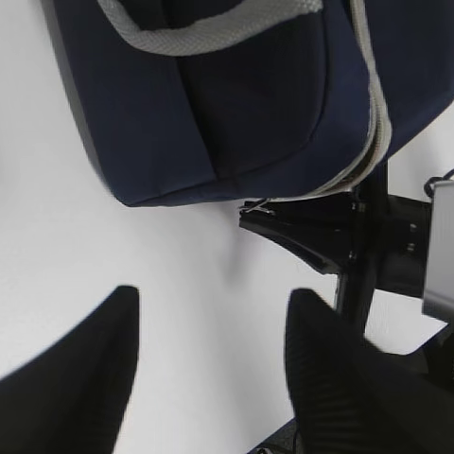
**How far the fingers are from the grey strap handle @ (214, 33)?
[A] 81 mm
[B] 217 mm
[C] 49 mm
[D] 132 mm**
D

